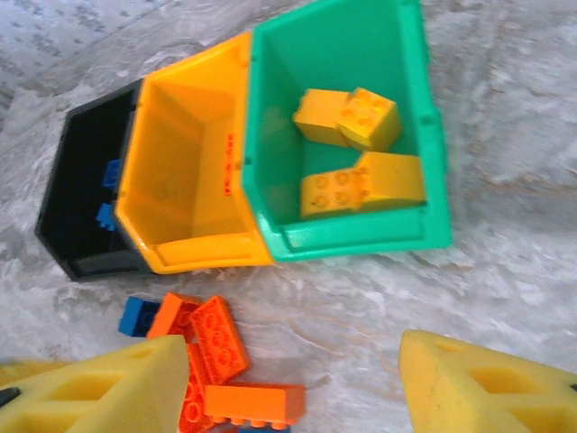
In a swap of the orange brick @ (279, 405) and the blue brick @ (139, 315), is the orange brick @ (279, 405)'s trip across the image toward the right or left?
left
If the picture were rotated 90 degrees to the right, would the blue brick @ (139, 315) sit below or above the orange brick @ (279, 405)?
above
